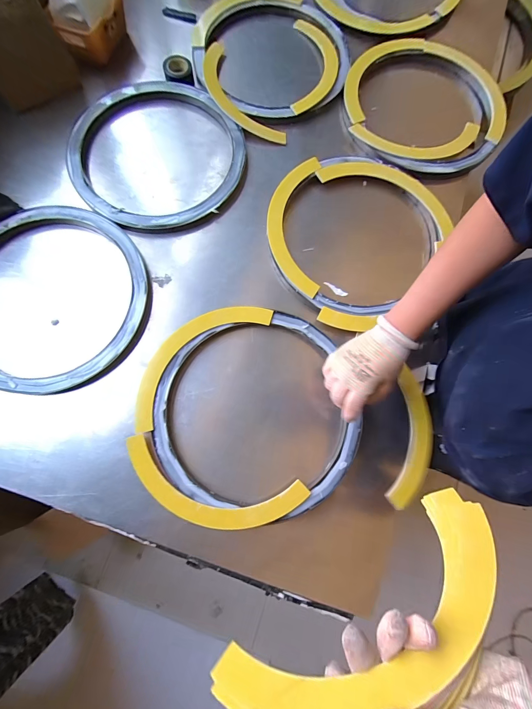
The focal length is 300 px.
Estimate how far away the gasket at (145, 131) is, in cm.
58.5
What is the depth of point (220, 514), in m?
0.45
